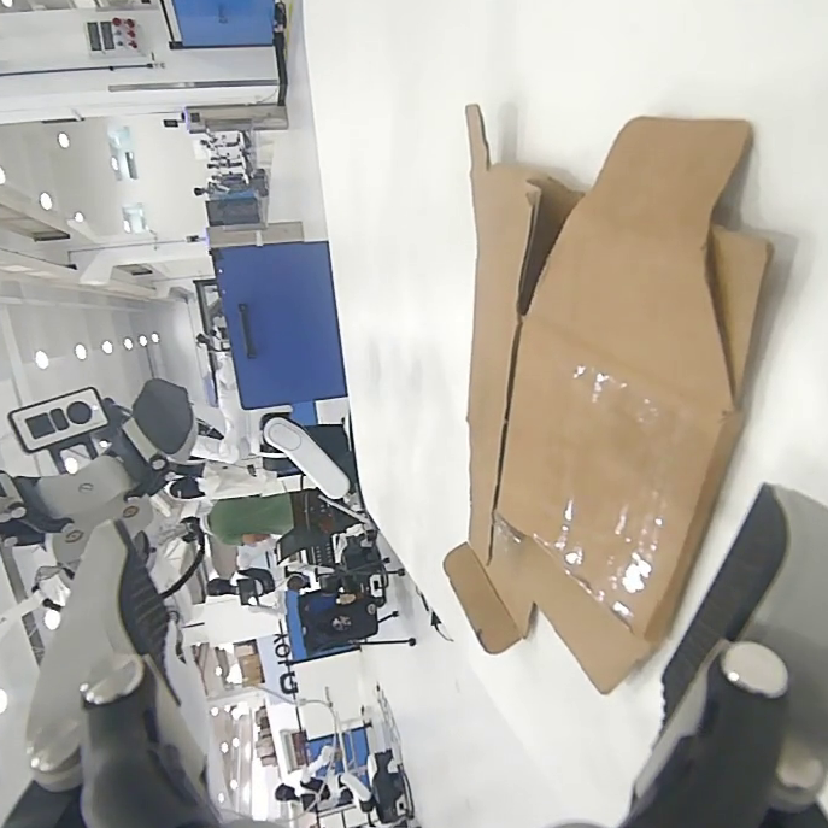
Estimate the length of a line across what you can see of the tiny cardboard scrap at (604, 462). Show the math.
Physical size ≈ 17.0 cm
Endpoints: (593, 682), (621, 132)
Size in pixels = √((621 − 593)² + (682 − 132)²) = 551 px
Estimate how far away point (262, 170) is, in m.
6.048
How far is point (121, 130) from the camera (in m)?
5.877
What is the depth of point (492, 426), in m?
0.249
